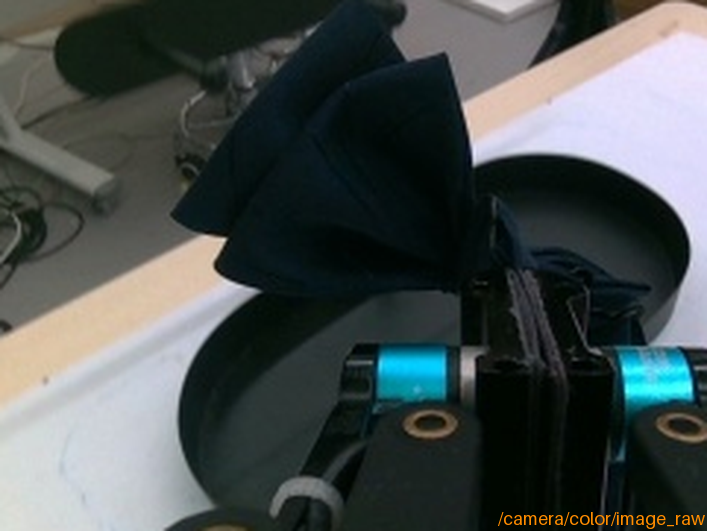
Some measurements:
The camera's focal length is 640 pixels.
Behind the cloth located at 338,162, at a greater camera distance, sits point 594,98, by 37.0 centimeters.
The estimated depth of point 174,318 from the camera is 37.7 centimeters.
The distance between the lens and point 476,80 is 186.4 centimeters.
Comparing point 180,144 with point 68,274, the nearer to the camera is point 68,274.
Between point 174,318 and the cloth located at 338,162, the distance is 26.6 centimeters.
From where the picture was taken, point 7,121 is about 168.1 centimeters away.
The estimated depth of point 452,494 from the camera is 5.9 centimeters.
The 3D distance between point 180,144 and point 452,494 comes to 175.0 centimeters.
